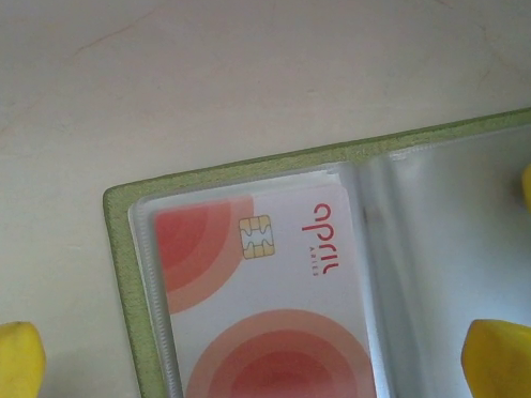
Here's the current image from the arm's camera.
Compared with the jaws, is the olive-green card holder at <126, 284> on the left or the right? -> Going by the photo, left.
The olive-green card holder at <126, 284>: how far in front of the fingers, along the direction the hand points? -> Still 0.03 m.
